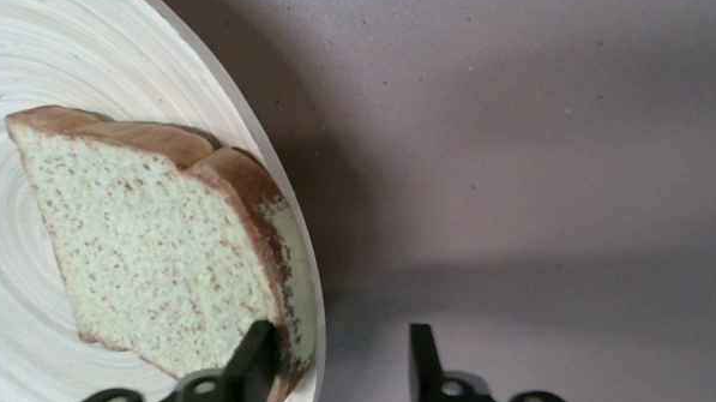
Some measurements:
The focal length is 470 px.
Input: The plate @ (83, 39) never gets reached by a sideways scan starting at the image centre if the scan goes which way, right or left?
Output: Right.
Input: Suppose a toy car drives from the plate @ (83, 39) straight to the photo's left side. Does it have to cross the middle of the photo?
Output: No.
